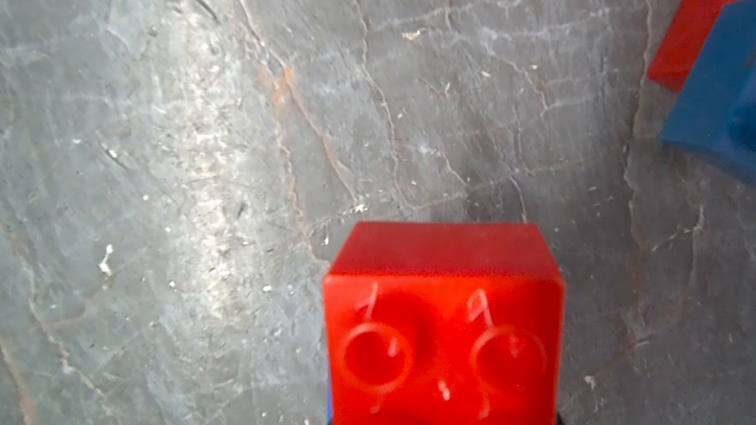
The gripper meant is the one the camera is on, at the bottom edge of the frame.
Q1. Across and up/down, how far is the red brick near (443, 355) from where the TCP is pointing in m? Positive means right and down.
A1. (+0.000, -0.042)

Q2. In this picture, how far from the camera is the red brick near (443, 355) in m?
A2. 0.057

